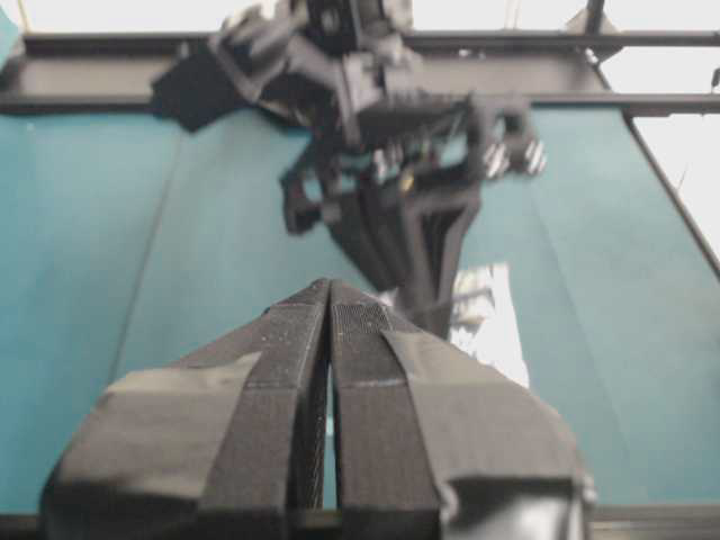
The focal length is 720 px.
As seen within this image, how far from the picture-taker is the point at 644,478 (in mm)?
392

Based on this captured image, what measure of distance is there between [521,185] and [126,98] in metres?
0.407

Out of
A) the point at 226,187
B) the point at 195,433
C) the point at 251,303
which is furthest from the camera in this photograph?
the point at 226,187

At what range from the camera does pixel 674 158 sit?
650 millimetres

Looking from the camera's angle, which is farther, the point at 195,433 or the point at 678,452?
the point at 678,452

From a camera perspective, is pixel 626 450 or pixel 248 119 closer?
pixel 626 450

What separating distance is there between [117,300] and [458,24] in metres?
0.594

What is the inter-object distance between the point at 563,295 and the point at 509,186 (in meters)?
0.140

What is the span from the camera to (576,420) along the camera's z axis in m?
0.422

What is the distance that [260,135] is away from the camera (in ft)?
2.256

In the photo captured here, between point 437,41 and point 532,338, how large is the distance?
1.598 feet

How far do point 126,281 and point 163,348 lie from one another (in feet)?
0.258

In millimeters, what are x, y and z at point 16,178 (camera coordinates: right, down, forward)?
(-295, -77, 634)

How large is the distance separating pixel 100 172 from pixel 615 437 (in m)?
0.475

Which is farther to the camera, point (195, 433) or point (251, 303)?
point (251, 303)

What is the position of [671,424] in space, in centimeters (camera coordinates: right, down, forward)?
(19.0, 9.4, 42.0)

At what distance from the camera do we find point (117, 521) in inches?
2.22

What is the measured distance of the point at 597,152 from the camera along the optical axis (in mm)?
656

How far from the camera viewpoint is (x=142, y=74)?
79.0 centimetres

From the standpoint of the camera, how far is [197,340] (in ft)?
1.567

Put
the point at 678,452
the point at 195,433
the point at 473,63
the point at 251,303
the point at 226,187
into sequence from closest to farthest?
the point at 195,433 < the point at 678,452 < the point at 251,303 < the point at 226,187 < the point at 473,63

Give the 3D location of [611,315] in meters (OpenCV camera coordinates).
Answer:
(0.181, 0.035, 0.491)

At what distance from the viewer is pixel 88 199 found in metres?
0.607
